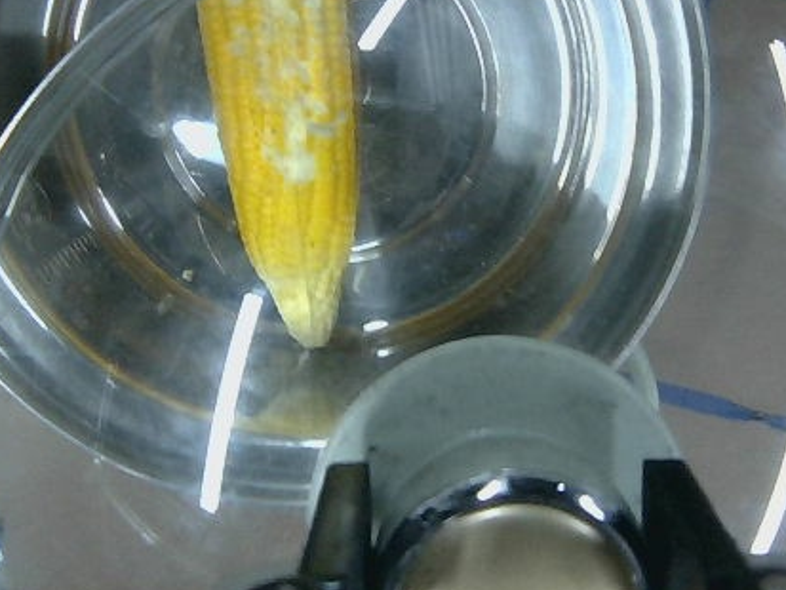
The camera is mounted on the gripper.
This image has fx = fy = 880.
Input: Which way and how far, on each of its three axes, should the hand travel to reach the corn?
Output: About 0.066m left, 0.090m up and 0.138m forward.
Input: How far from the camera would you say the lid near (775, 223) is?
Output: 0.407m or so.
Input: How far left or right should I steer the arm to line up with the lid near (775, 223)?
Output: For the lid near (775, 223): 0.140m right.
